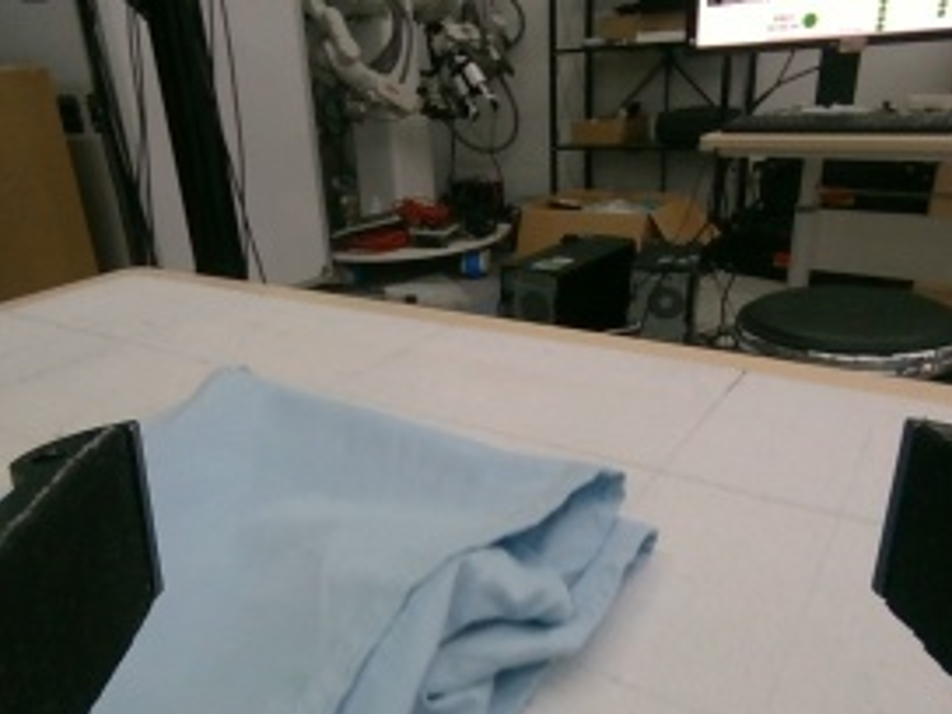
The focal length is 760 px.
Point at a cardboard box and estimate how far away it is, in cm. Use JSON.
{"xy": [642, 218], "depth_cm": 257.8}
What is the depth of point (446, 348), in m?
0.501
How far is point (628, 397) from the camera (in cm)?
40.9
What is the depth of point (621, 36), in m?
2.946
